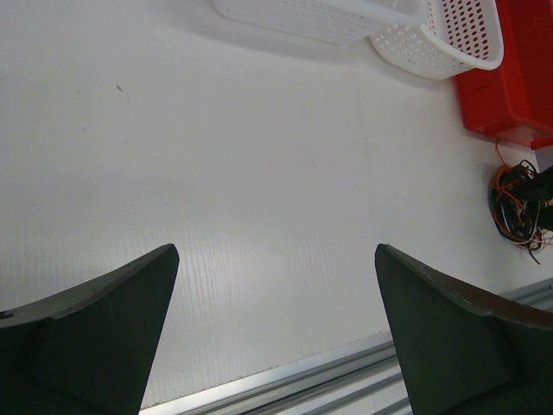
1. Measure the sideways offset of the white perforated plastic basket located at [329, 21] from the jaws. (in cm)
right by 5.7cm
2. Forward gap along the gripper's axis between gripper tips and the white perforated plastic basket located at [329, 21]? (in cm)
31.6cm
